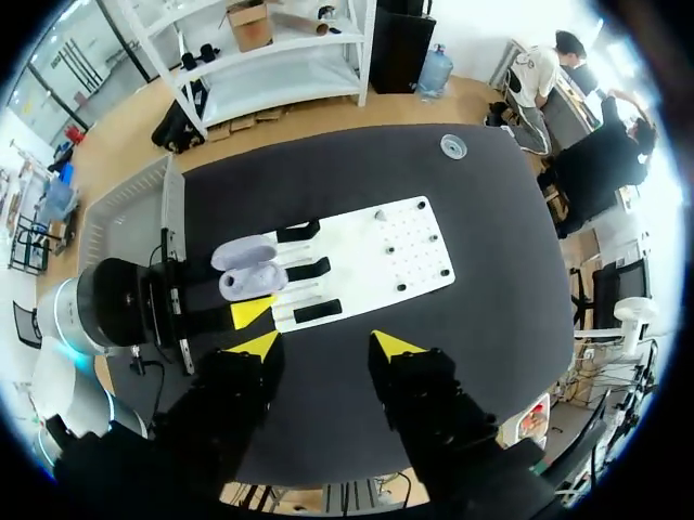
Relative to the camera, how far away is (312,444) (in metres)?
0.28

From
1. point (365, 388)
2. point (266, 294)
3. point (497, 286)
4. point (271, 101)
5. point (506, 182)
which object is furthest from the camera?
point (271, 101)

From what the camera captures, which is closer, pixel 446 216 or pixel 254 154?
pixel 446 216

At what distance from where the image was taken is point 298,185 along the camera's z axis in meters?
0.39

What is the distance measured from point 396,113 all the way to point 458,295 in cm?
145.2

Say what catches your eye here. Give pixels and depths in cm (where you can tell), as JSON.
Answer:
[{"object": "grey box", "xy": [128, 217]}, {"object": "case", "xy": [252, 283], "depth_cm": 15.6}]

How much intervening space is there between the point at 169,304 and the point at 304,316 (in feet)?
0.62

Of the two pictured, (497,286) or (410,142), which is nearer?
(497,286)

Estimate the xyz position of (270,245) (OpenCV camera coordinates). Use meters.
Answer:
(-0.043, -0.005, 0.152)

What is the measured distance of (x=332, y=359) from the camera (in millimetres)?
323

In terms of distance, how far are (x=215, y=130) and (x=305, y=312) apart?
1573mm

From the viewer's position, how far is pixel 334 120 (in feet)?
4.31

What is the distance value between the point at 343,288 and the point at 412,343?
142mm

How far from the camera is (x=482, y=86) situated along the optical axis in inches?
57.65

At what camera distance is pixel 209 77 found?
1210mm

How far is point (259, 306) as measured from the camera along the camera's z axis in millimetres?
168

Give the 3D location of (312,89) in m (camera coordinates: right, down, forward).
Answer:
(-0.136, -1.067, 1.214)

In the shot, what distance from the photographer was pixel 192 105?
1054 millimetres
